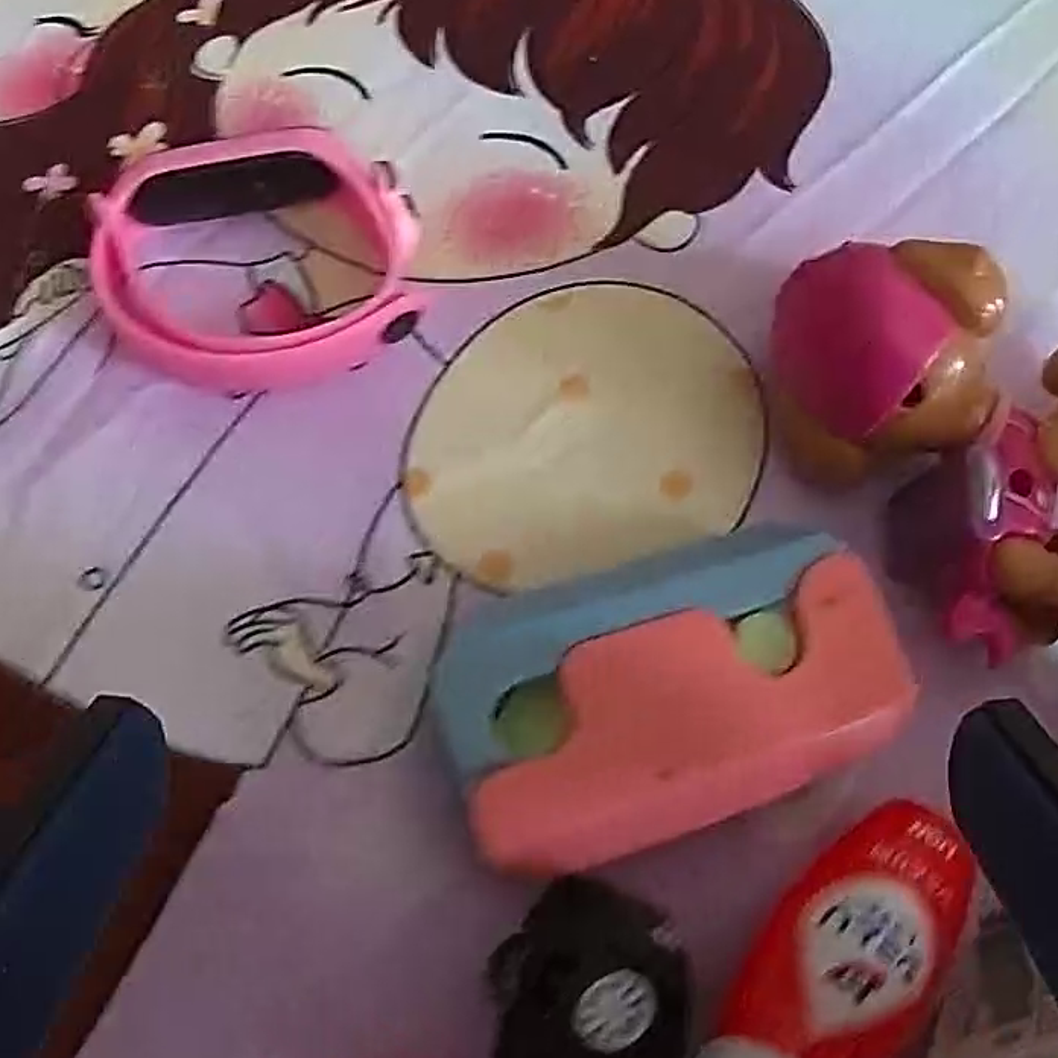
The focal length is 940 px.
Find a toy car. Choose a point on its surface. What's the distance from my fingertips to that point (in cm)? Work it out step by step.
Where the fingertips would meet: at (550, 685), depth: about 13.1 cm
Toy car: at (704, 681), depth: about 13.0 cm
Ahead = object depth - fingertip depth = 13.0 - 13.1 = -0.1 cm
Right of the fingertips: about 2.2 cm
Down from the fingertips: about -0.1 cm
Straight-line distance = sqrt(ahead^2 + right^2 + down^2) = sqrt((-0.1)^2 + 2.2^2 + (-0.1)^2) = 2.2 cm
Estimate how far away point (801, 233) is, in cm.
18.5
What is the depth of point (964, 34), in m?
0.22
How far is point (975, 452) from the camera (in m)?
0.14
